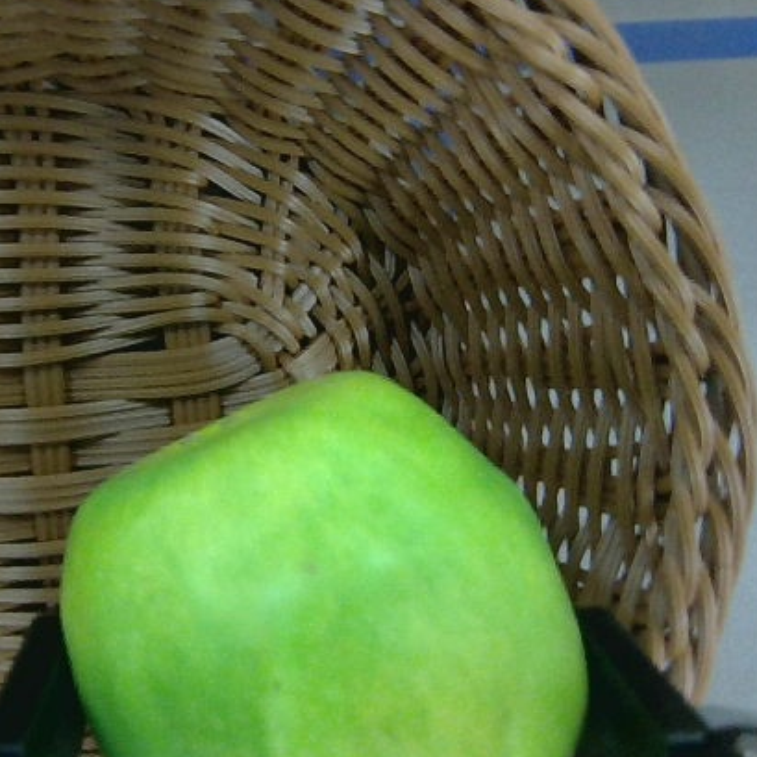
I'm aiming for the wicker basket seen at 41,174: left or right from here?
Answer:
left
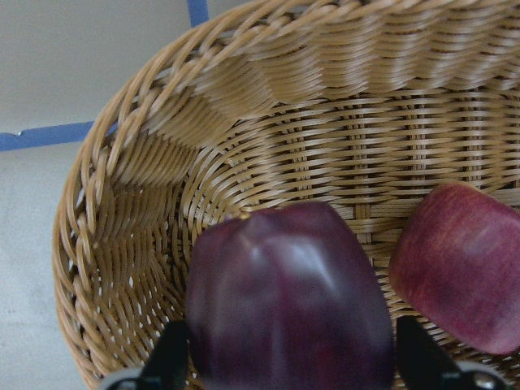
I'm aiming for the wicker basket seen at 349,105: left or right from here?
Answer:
right
